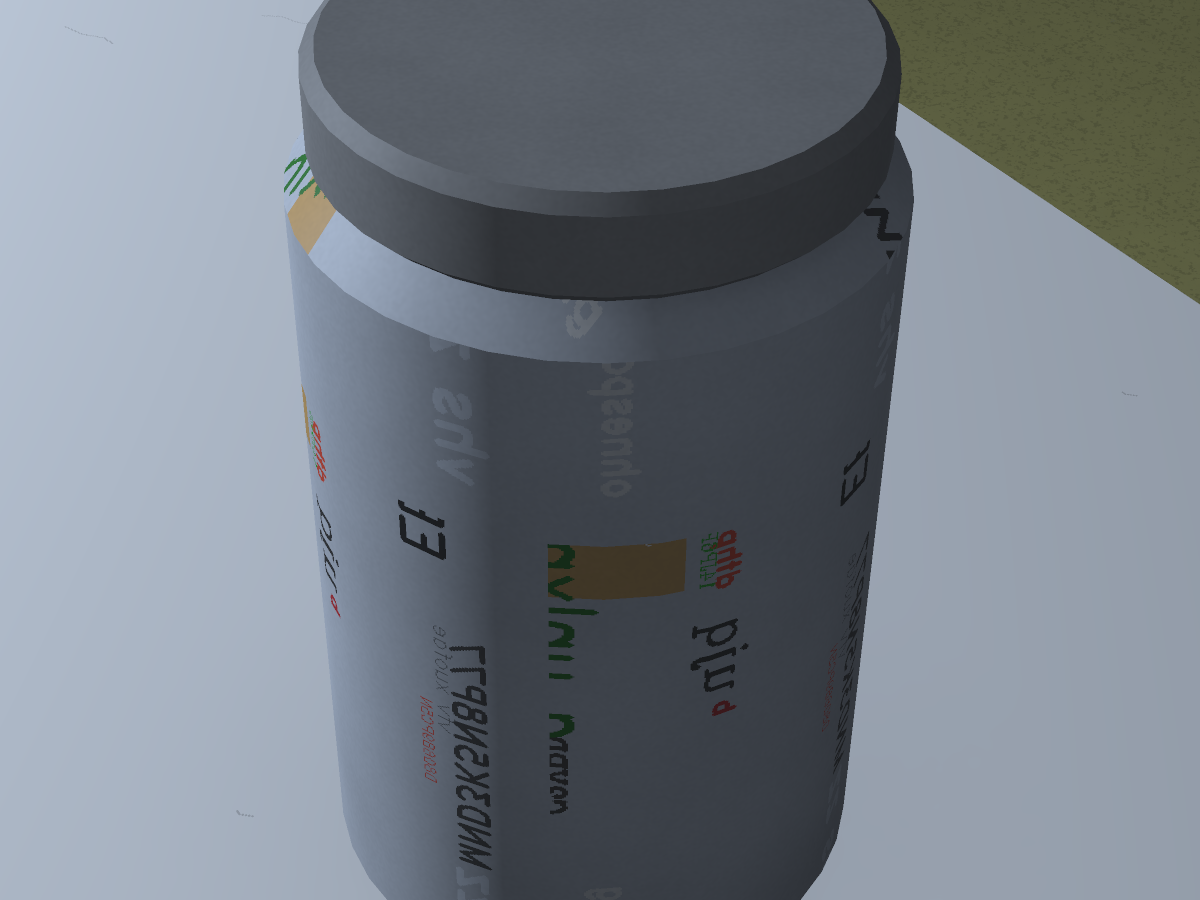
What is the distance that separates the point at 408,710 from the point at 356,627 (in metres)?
0.014

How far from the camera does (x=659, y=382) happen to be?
26.1 centimetres

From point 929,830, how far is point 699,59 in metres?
0.148

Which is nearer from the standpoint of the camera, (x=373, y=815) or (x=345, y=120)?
(x=345, y=120)

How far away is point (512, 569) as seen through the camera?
0.282 m

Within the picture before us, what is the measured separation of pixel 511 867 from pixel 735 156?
4.55 inches

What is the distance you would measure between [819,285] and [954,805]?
0.131 meters

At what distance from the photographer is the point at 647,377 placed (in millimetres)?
261

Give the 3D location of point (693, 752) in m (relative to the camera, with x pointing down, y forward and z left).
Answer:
(0.041, 0.304, -0.013)

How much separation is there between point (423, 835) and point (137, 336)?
6.92 inches

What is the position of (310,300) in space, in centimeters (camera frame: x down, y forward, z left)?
(-1.9, 28.0, 3.6)

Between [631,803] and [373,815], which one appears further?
[373,815]

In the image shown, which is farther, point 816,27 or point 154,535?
point 154,535

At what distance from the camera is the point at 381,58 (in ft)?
0.894

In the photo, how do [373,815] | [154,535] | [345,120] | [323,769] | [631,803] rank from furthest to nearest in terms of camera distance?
[154,535] → [323,769] → [373,815] → [631,803] → [345,120]

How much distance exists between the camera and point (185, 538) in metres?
0.417

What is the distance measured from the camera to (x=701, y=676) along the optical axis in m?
0.295

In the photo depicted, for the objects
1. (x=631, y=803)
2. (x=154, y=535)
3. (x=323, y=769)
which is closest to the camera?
(x=631, y=803)

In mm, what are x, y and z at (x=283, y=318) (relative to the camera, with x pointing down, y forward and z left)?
(-28, 470, 66)

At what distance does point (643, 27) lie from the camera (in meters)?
0.279

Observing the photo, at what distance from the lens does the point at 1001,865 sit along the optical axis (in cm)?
35.8

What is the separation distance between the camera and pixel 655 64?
0.272 metres

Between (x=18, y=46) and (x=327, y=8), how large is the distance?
0.299 metres
